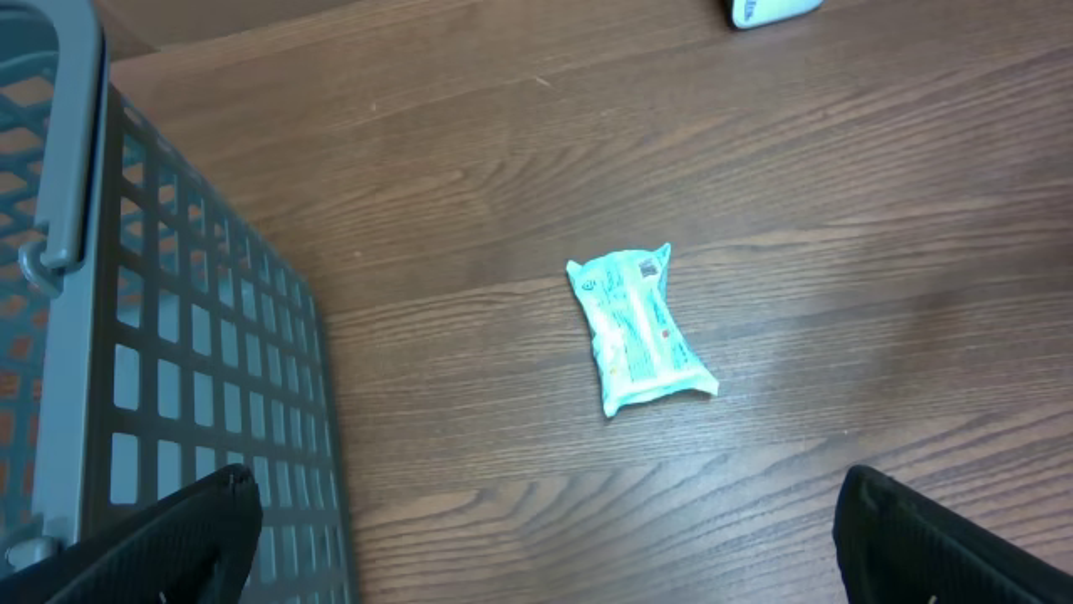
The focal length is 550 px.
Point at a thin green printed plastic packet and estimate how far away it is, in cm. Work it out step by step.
Pixel: (649, 366)
Endpoints: (622, 251), (660, 396)
Span in the image = sqrt((660 - 622)^2 + (396 - 251)^2) = 150 px
Actual span ≈ 11.7 cm
Distance = focal length * actual span / span in the image = 550 * 11.7 / 150 = 42.9 cm
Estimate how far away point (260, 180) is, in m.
0.54
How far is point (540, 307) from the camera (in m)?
0.45
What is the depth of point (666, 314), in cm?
40.0
